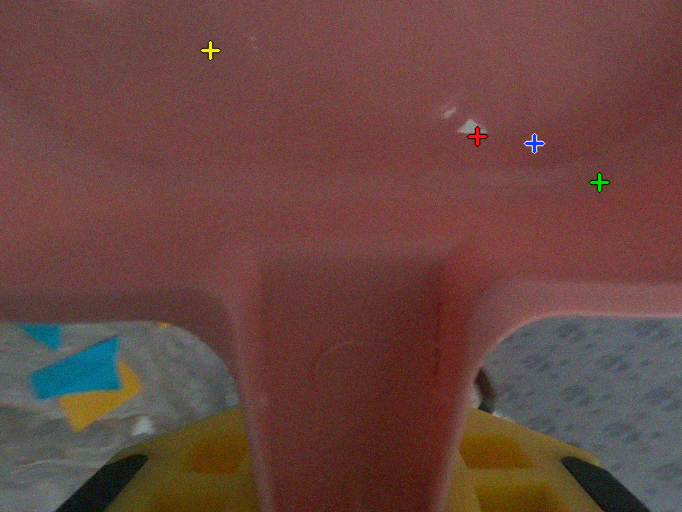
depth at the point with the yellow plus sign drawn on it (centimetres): 7
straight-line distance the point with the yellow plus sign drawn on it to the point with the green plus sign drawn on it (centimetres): 7
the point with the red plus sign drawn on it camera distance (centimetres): 7
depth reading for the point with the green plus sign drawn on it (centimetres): 6
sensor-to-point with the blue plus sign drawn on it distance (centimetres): 7
